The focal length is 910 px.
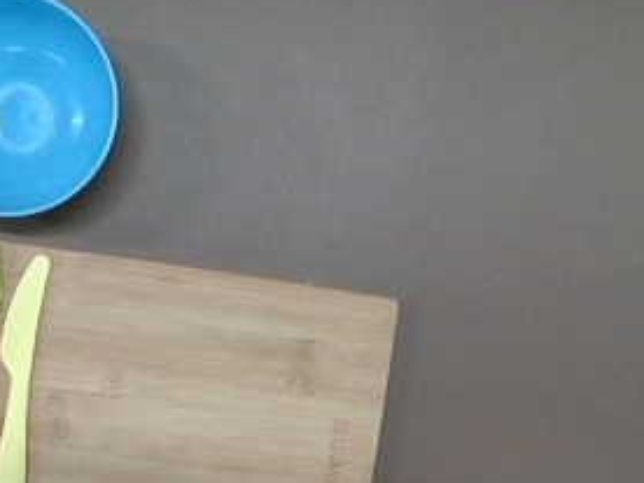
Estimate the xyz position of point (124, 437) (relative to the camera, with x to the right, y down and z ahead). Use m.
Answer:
(-0.129, 0.128, 0.578)

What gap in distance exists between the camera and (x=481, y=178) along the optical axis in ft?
2.02

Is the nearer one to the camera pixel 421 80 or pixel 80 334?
pixel 80 334

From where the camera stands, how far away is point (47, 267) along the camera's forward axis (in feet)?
1.89

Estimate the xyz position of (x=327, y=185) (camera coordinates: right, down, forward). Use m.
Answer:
(0.003, -0.036, 0.608)

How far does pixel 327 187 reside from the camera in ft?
2.00

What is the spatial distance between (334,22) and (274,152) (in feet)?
0.31

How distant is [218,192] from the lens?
0.60m

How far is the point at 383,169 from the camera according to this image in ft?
2.01

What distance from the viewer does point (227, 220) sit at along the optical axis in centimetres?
60.2

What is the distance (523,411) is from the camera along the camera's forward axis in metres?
0.61

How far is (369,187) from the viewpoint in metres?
0.61

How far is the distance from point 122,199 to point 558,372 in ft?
1.03

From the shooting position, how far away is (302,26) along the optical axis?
0.61 metres

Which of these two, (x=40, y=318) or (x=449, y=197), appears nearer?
(x=40, y=318)

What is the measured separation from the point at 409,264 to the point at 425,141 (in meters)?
0.08

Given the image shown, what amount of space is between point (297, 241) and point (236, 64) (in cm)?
12.2

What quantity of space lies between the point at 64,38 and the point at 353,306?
0.808 ft

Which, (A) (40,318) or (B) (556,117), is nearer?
(A) (40,318)

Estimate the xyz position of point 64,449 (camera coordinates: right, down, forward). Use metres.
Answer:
(-0.169, 0.136, 0.575)

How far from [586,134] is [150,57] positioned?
0.960ft
